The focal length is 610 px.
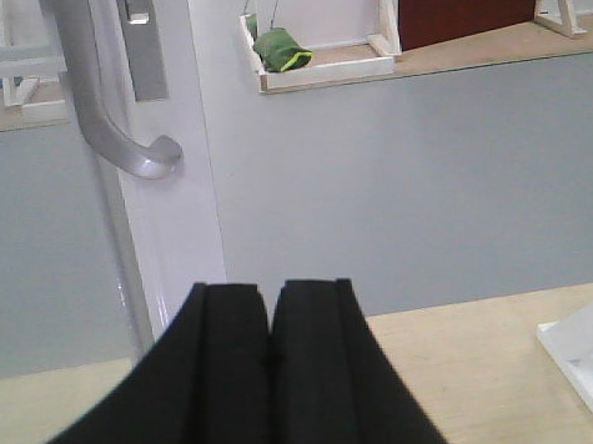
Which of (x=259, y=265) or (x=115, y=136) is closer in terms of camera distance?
(x=115, y=136)

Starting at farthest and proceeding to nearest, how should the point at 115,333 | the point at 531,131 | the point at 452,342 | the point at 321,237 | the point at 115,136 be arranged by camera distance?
1. the point at 531,131
2. the point at 321,237
3. the point at 452,342
4. the point at 115,333
5. the point at 115,136

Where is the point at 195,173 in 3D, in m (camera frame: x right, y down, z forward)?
(-0.087, -0.041, 0.527)

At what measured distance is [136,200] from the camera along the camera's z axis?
528 mm

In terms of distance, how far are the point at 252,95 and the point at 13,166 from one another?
2.273m

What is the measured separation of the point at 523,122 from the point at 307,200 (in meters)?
0.939

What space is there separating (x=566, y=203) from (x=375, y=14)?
5.184 feet

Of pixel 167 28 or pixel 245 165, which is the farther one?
pixel 245 165

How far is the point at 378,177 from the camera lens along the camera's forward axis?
2.014 m

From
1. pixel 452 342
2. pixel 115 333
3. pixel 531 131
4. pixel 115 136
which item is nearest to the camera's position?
pixel 115 136

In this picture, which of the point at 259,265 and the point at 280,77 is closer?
the point at 259,265

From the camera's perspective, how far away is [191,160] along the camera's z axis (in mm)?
520

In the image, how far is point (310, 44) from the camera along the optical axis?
3042 millimetres

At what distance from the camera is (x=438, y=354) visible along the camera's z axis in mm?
1330

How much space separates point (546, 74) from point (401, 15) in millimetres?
723

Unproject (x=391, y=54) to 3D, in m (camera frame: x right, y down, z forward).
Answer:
(0.457, -0.805, 2.923)

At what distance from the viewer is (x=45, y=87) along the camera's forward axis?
1.539 feet

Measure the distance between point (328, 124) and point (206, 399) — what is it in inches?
92.54

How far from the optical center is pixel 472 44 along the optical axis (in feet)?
9.931

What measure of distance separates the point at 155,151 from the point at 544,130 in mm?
2044

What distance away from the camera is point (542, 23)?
124.02 inches

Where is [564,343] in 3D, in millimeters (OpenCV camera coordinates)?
(525, 235, 1268)

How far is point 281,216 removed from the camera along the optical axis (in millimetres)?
1850
